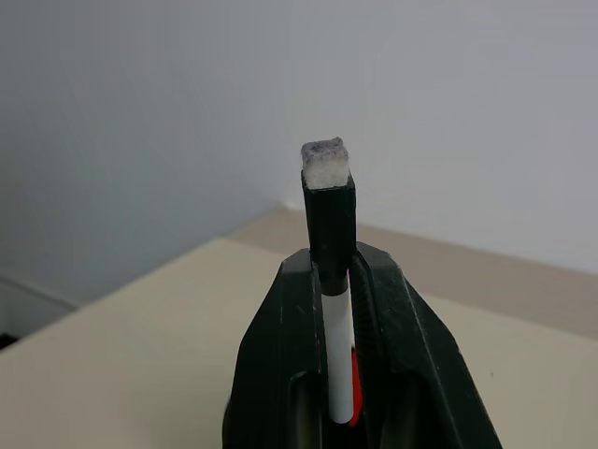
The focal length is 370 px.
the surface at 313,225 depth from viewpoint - 9.0 cm
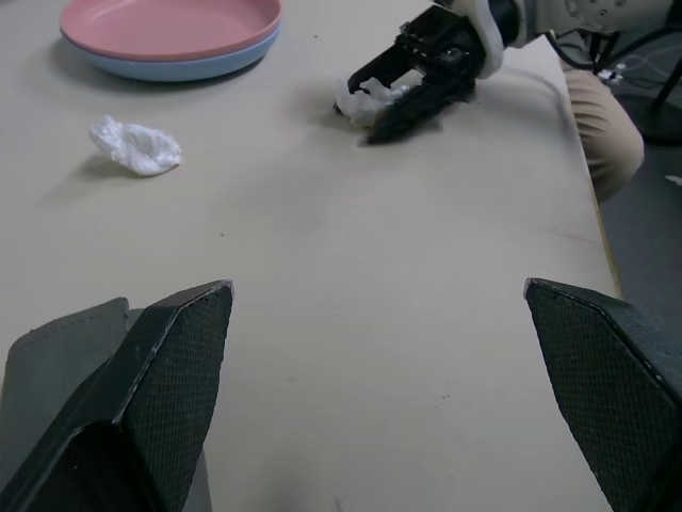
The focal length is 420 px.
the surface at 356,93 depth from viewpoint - 31.2 cm
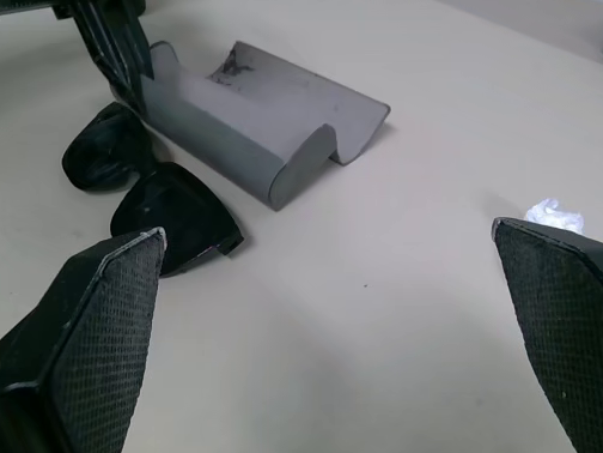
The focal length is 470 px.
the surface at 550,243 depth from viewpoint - 8.1 cm
